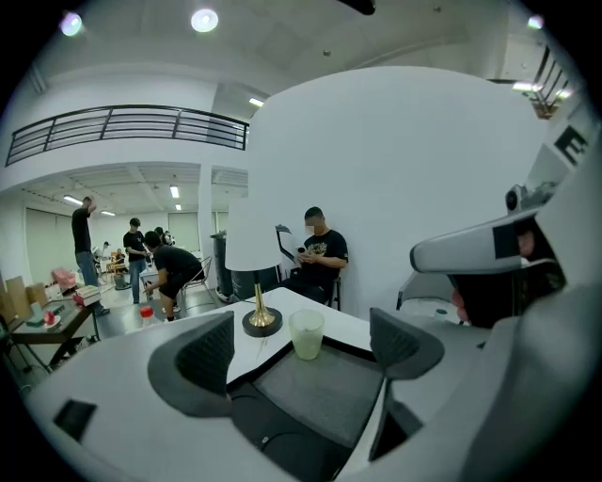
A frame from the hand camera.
1. Compute the depth of the cup at 307,334 in camera coordinates. I need it in centimetres. A rough figure will do. Say it as you would aloud.
twenty-five centimetres
2. The surface at 274,208 — depth in centimetres? A rough figure will do. Say it as you would aloud.
two hundred nine centimetres
3. What's the spatial distance between the surface at 277,170 and the surface at 240,177 in centimetres? A rough figure will do. Say it as you would aloud.
one hundred seventy-two centimetres
4. closest to cam between the surface at 330,252 and the surface at 251,368?
the surface at 251,368
5. Hey, which is nearer the camera, the surface at 277,170 or the surface at 353,296?
the surface at 353,296
6. How distant is the cup at 307,334 from the surface at 274,208 in centimetres? A rough figure will do. Say it as you would aloud.
two hundred one centimetres
